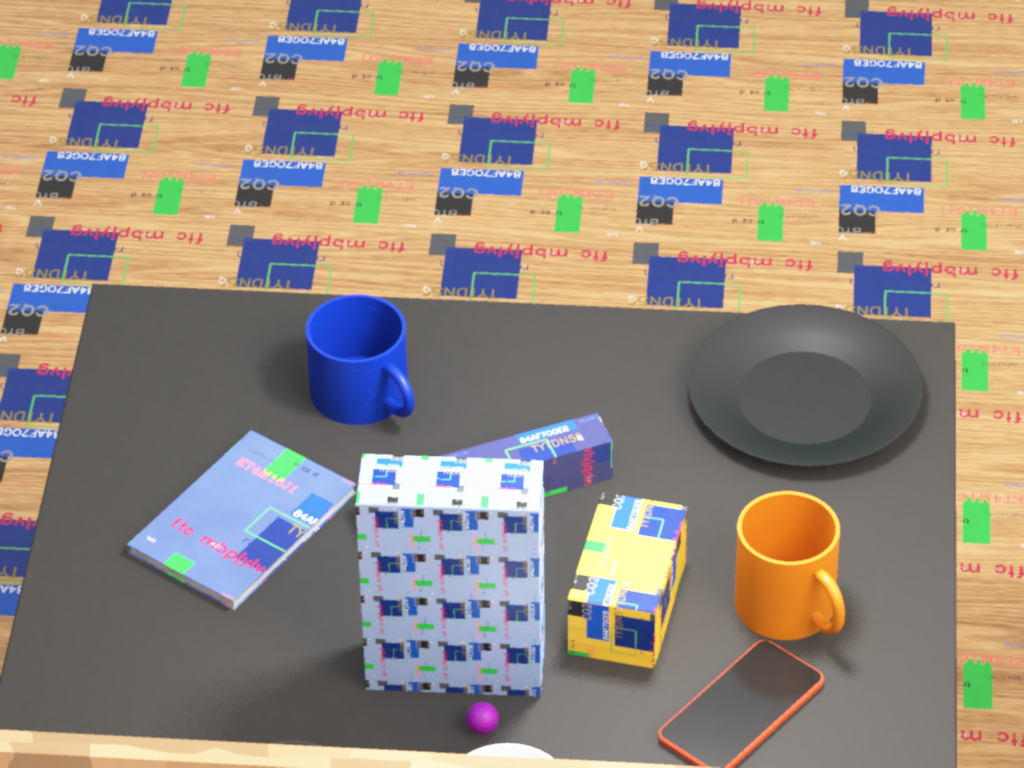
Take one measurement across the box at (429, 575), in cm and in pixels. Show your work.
Physical size: about 14.9 cm
Edge pixels: (360, 575), (543, 575)
Size in the image = 543 - 360 = 183 px
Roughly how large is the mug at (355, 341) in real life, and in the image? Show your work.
Physical size: about 11.7 cm
Edge pixels: (350, 295), (365, 424)
Size in the image = sqrt((365 - 350)^2 + (424 - 295)^2) = 130 px
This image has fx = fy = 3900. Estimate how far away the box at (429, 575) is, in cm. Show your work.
Depth = focal length * physical size / size in the image = 3900 * 14.9 / 183 = 317.5 cm
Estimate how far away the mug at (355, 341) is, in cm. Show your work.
Depth = focal length * physical size / size in the image = 3900 * 11.7 / 130 = 351.0 cm
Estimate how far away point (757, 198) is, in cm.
465.9
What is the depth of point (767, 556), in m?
3.33
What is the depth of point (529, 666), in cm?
322.2
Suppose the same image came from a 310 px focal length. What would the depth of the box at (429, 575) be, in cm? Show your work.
Depth = focal length * physical size / size in the image = 310 * 14.9 / 183 = 25.2 cm
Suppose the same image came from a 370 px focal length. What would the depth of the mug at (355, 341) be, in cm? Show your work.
Depth = focal length * physical size / size in the image = 370 * 11.7 / 130 = 33.3 cm
